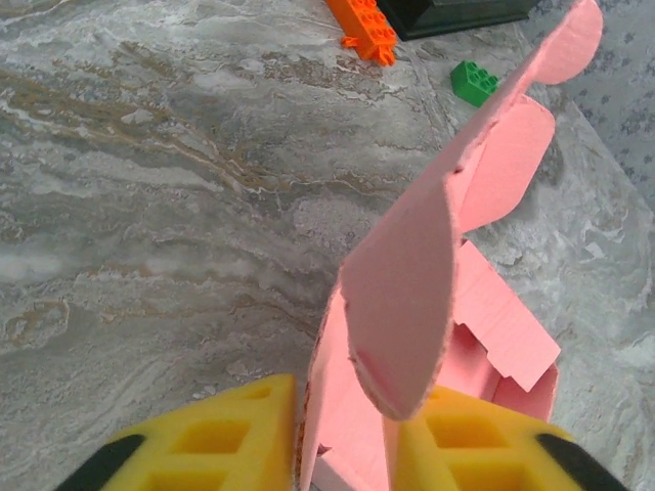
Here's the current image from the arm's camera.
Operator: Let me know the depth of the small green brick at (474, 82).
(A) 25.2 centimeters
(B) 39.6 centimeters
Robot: B
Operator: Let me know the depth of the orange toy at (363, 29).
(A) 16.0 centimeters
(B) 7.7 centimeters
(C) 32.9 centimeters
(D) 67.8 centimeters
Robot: C
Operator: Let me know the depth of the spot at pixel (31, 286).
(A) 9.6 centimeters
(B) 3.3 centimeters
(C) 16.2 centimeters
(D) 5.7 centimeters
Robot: C
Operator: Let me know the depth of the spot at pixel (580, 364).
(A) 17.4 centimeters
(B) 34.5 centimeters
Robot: B
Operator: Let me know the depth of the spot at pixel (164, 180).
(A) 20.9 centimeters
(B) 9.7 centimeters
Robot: A
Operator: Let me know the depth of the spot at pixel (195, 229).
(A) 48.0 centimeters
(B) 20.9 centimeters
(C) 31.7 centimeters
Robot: B
